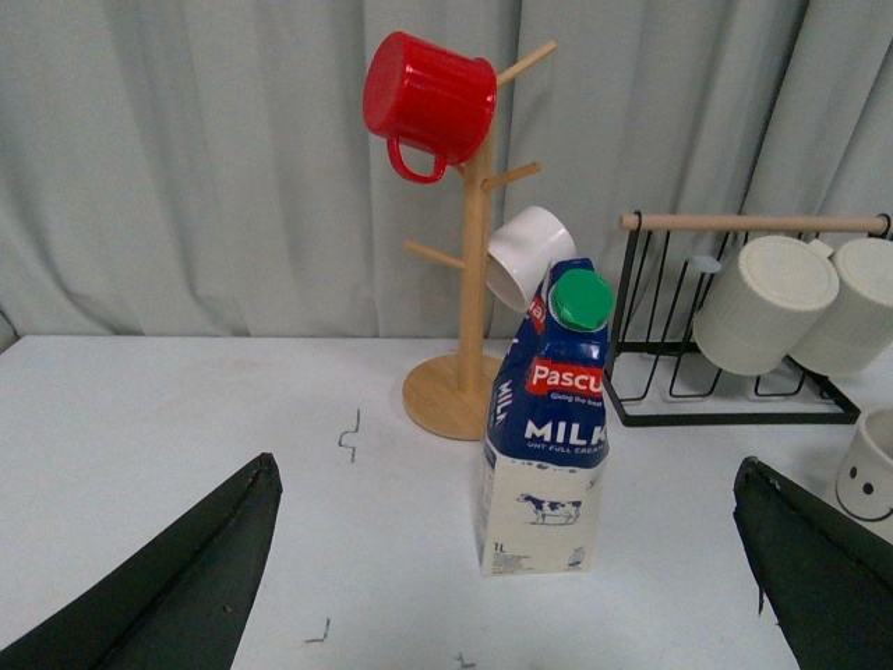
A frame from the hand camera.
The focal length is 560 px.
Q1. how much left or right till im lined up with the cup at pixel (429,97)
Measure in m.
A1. Probably 0.019 metres to the left.

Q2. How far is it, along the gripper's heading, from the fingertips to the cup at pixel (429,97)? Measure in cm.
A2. About 30.6 centimetres along the axis.

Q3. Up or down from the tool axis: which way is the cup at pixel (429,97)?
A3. You'd move up.

